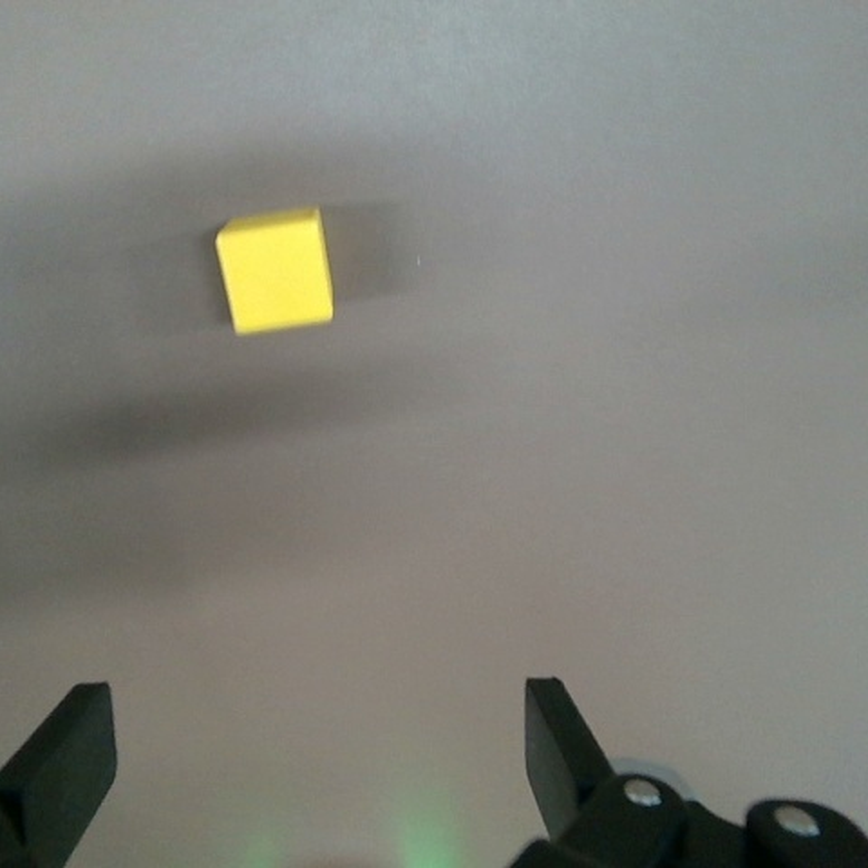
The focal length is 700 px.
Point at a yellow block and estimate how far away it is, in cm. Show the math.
Position in the image: (275, 263)
Edges: (225, 278), (329, 262)
Size in pixels = sqrt((329 - 225)^2 + (278 - 262)^2) = 105 px
Actual size ≈ 5.3 cm
Depth = focal length * actual size / size in pixels = 700 * 5.3 / 105 = 35.3 cm
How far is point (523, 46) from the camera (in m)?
0.348
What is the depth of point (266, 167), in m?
0.369
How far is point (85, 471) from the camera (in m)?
0.442
